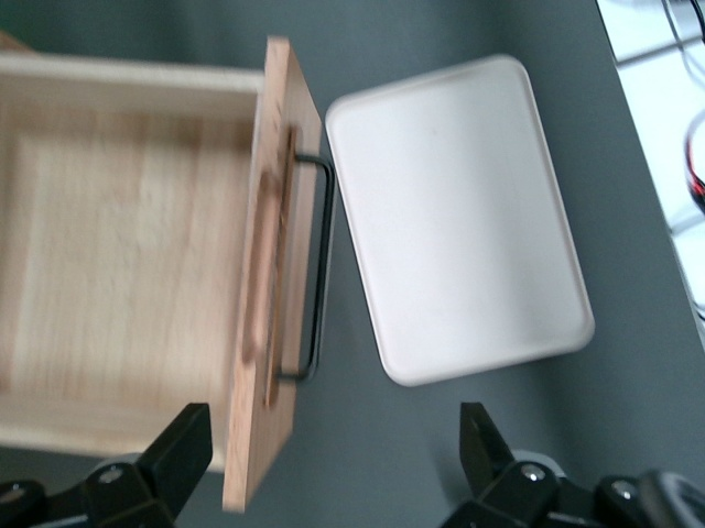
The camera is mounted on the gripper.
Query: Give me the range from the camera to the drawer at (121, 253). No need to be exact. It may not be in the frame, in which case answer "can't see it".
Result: 40 cm
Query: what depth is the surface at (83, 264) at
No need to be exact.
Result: 40 cm
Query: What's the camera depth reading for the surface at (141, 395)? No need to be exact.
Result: 38 cm
